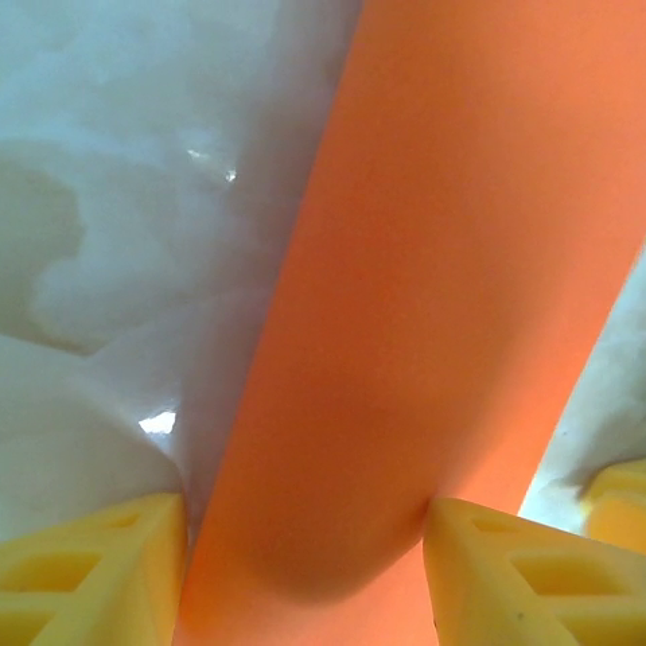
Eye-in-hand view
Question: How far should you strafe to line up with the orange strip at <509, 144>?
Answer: Right: 3.2 centimeters.

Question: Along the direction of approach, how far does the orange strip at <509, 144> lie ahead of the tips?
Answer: 2.0 centimeters.

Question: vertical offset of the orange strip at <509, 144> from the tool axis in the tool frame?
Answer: Up: 6.1 centimeters.

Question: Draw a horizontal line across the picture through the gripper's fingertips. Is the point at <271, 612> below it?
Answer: Yes.

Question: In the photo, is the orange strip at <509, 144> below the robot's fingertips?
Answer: No.

